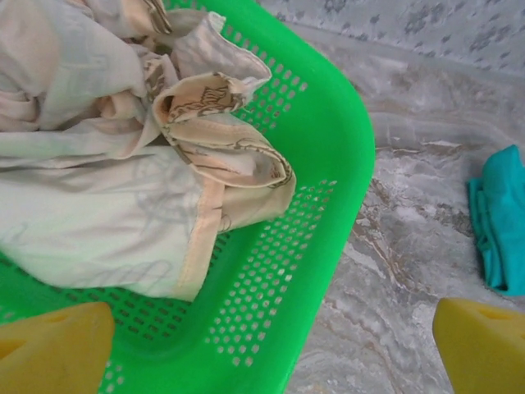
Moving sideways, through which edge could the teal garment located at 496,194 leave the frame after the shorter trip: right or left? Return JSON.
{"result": "right"}

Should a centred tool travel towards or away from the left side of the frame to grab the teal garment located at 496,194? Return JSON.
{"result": "away from"}

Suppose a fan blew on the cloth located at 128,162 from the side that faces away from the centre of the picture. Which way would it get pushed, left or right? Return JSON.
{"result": "right"}

